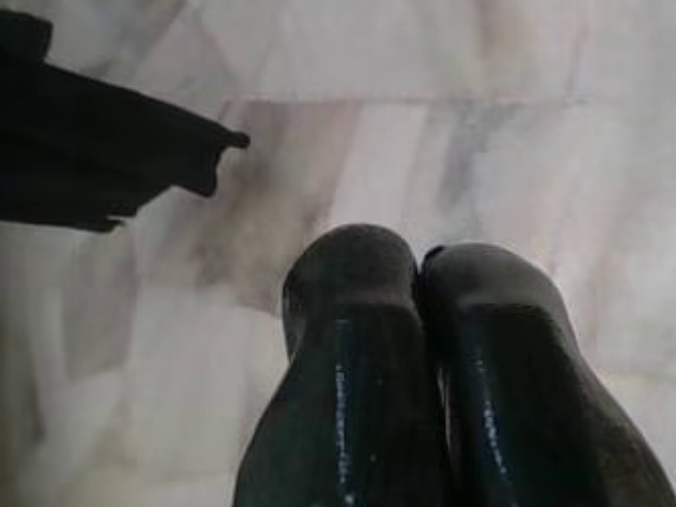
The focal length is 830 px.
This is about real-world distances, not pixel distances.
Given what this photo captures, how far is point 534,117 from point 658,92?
147 millimetres

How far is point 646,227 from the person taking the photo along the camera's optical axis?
848 mm

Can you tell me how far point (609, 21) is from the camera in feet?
2.923

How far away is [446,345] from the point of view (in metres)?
0.076

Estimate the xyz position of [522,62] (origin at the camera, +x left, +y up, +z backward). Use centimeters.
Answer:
(-21.9, 22.7, -96.5)

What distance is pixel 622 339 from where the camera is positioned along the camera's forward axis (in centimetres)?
86.1

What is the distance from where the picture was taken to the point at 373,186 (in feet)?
3.678

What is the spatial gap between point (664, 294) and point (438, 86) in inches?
15.44

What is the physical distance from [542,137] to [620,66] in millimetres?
117

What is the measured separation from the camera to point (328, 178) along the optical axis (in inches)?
46.62

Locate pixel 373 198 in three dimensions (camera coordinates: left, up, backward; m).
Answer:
(-0.048, 0.075, -1.119)

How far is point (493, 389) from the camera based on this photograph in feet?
0.222

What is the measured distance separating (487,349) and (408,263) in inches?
0.89

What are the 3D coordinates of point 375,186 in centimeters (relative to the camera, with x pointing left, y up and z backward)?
(-5.1, 9.1, -111.8)

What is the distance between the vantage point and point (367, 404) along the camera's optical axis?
0.065 m

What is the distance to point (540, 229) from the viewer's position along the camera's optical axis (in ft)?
3.066
